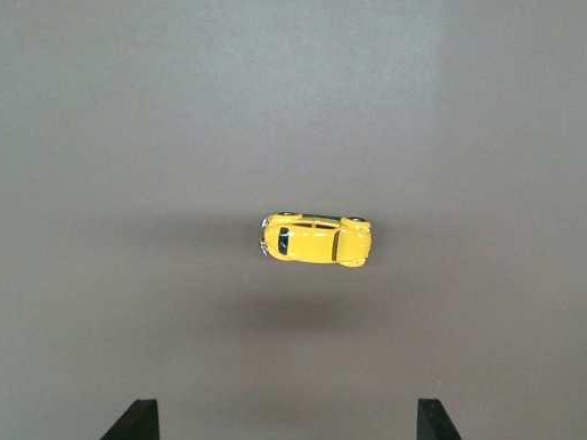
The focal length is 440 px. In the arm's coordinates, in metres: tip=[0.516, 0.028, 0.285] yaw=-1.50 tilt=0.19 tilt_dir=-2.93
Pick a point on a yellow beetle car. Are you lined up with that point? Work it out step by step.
Yellow beetle car: pixel (292, 237)
Spot straight below the gripper: (297, 233)
Gap right in the image: about -0.005 m
Gap up in the image: about -0.004 m
Image right, in the arm's axes = (cos(yaw), sin(yaw)) = (cos(-1.50), sin(-1.50)) = (0.071, -0.997)
Image up, in the arm's axes = (-sin(yaw), cos(yaw)) = (0.997, 0.071)
Move = gap right * image right + gap up * image up = -0.005 * (0.071, -0.997) + (-0.004) * (0.997, 0.071) = (-0.004, 0.005) m
Target = tip + move = (0.516, 0.028) + (-0.004, 0.005) = (0.512, 0.033) m
Length of the move = sqrt((-0.004)^2 + 0.005^2) = 0.006 m
Lined up (within 0.02 m)? 0.006 < 0.02, so yes
